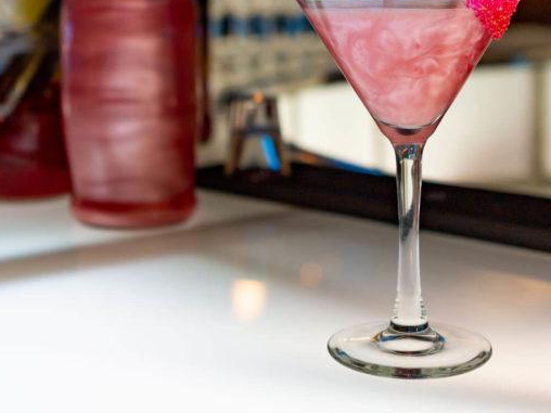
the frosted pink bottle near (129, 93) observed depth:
93.7 cm
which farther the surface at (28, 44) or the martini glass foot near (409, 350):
The surface at (28, 44)
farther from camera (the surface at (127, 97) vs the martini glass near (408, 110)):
The surface at (127, 97)
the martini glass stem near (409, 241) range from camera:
71.3 cm
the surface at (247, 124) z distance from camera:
106.6 cm
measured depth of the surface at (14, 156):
105.8 cm
